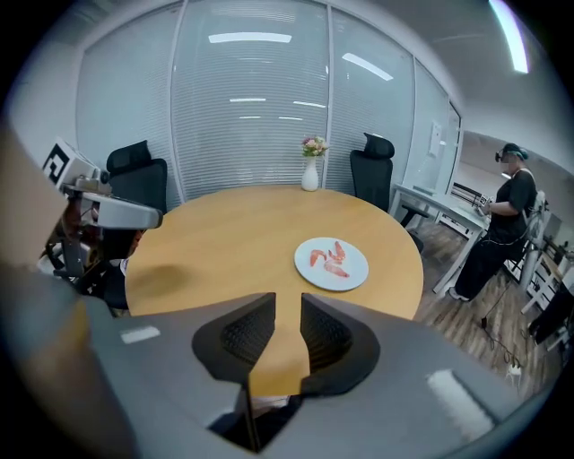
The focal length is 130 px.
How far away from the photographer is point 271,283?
22.9cm

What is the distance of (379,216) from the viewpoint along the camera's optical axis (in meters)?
0.492

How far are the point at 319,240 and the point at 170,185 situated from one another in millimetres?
1086

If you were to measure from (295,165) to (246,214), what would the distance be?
26.34 inches

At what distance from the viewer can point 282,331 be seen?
0.518ft

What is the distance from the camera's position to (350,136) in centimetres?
92.2

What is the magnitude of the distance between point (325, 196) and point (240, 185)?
0.609m

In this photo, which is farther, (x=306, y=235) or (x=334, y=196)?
(x=334, y=196)

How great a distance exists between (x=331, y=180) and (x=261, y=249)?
97.9 cm

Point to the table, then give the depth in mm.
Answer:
(270, 223), 422 mm

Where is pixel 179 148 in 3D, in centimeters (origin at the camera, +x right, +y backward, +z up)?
(-74.0, -69.1, 53.7)

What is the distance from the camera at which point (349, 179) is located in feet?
3.643

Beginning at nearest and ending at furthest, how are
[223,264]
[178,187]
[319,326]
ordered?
[319,326], [223,264], [178,187]

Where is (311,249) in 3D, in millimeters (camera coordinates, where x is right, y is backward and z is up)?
(51, -298, -50)

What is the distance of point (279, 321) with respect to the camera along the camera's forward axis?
0.559ft

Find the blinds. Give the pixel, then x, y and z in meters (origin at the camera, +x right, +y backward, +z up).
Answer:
[252, 107], at (-0.237, -0.691, 0.782)

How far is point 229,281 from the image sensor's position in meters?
0.227

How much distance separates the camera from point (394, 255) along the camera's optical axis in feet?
0.939

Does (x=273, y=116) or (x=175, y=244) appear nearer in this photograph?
(x=175, y=244)
